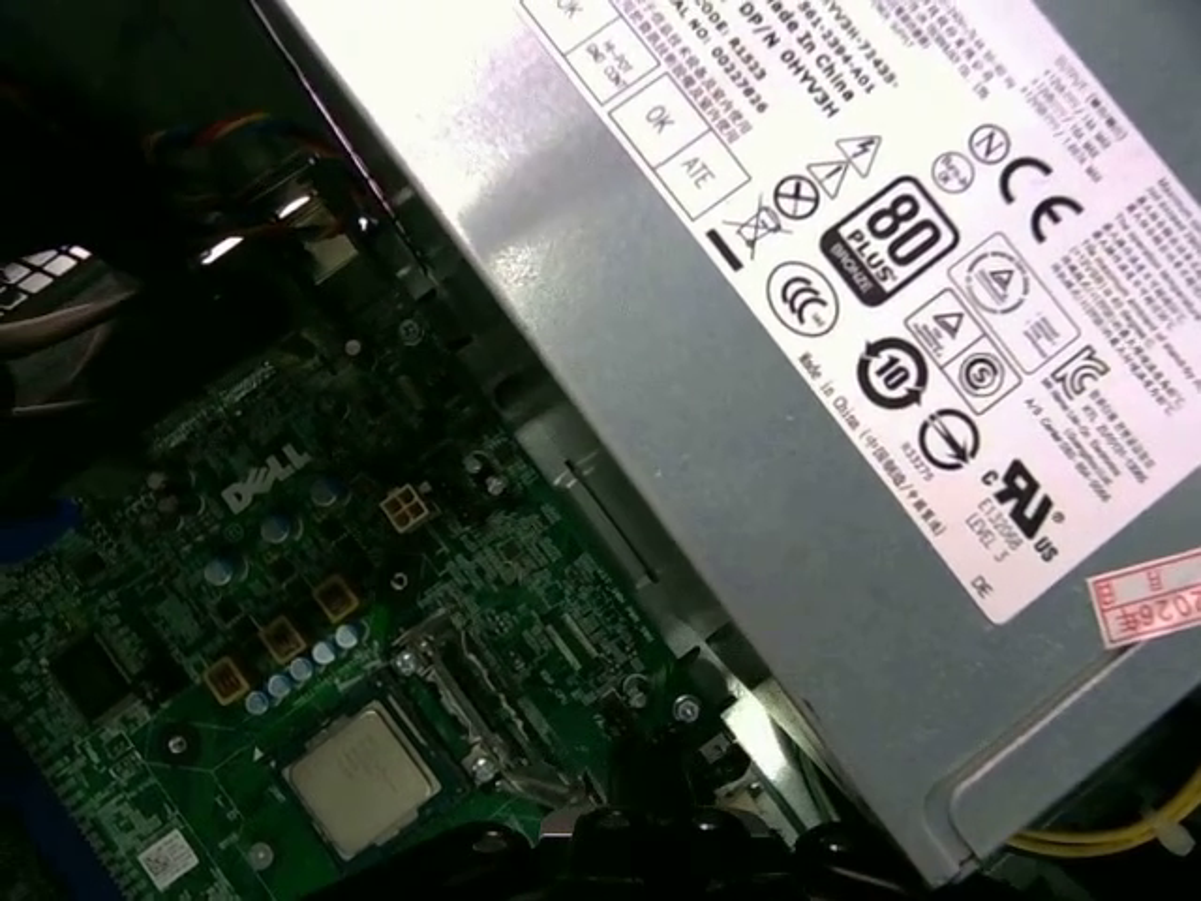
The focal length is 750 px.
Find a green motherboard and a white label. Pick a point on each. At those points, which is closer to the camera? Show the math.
Green motherboard: at (310, 646), depth ≈ 20.4 cm
White label: at (931, 205), depth ≈ 7.2 cm
Comparison: 7.2 < 20.4
Closer to the camera: white label
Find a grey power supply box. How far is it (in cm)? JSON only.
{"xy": [852, 267], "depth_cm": 7.2}
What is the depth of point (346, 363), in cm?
21.3
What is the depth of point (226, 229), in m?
0.168
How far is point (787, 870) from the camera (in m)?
0.094
